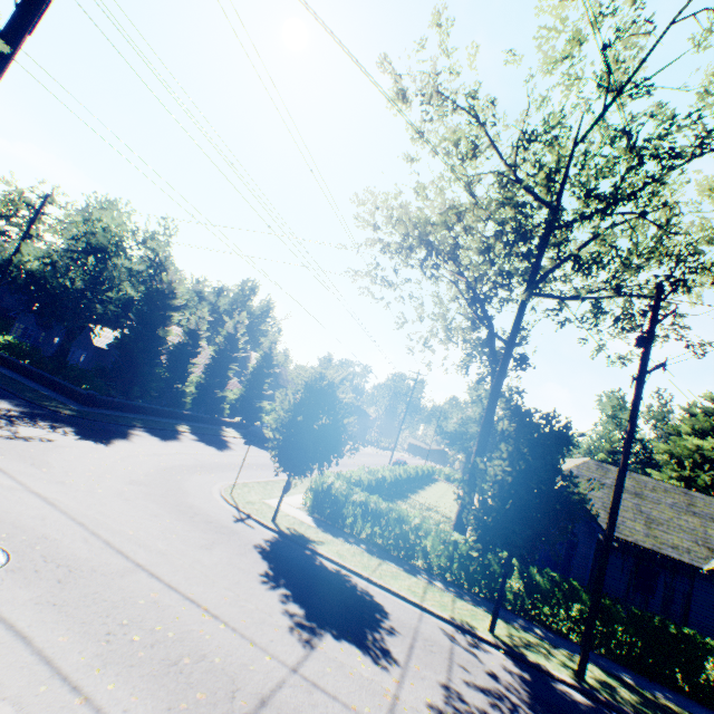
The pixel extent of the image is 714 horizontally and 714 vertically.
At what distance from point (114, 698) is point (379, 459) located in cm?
6024

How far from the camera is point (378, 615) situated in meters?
9.58

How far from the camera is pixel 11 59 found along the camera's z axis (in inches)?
190

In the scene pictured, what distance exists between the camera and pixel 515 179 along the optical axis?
15.0 meters

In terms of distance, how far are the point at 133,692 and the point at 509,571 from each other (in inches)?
374

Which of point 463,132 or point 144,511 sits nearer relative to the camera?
point 144,511

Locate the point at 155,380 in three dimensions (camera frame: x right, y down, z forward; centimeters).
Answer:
(-1490, 178, 2642)

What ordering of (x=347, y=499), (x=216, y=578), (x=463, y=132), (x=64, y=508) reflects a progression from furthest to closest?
1. (x=347, y=499)
2. (x=463, y=132)
3. (x=64, y=508)
4. (x=216, y=578)

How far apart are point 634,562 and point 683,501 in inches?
265

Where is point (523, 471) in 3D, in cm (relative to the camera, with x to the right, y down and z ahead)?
(507, 348, 1085)

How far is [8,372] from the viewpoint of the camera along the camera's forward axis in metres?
23.8

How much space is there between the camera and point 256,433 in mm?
32469

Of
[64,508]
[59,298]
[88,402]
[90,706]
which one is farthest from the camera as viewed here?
[59,298]

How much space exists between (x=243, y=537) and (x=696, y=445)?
6008 centimetres

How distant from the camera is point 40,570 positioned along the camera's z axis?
22.3 ft

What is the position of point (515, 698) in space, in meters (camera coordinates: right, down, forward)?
(3.58, 7.71, 8.05)

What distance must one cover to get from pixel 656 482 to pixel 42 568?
32.3 metres

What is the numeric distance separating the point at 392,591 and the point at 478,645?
268 cm

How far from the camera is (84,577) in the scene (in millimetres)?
7043

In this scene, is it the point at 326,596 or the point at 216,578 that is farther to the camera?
the point at 326,596

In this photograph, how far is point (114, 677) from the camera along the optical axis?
16.9 ft

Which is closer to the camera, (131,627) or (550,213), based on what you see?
(131,627)

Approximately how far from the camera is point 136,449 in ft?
55.4
